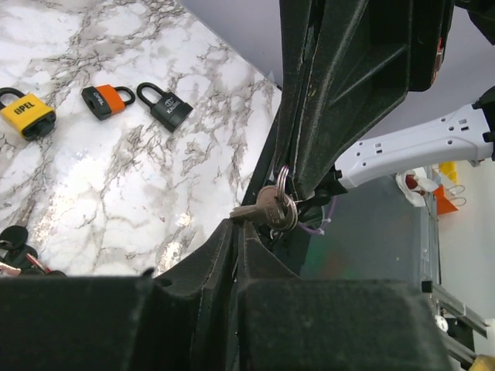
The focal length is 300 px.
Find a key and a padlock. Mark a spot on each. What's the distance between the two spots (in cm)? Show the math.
Key: pixel (14, 236), depth ≈ 33.4 cm
Padlock: pixel (28, 115), depth ≈ 36.4 cm
Difference across the image ≈ 14.2 cm
Depth difference = 36.4 − 33.4 = 3.0 cm
Total distance = √(difference across the image² + depth difference²) = √(14.2² + 3.0²) = 14.5 cm
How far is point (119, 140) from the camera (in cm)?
44.8
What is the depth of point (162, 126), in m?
0.498
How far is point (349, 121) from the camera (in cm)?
13.3
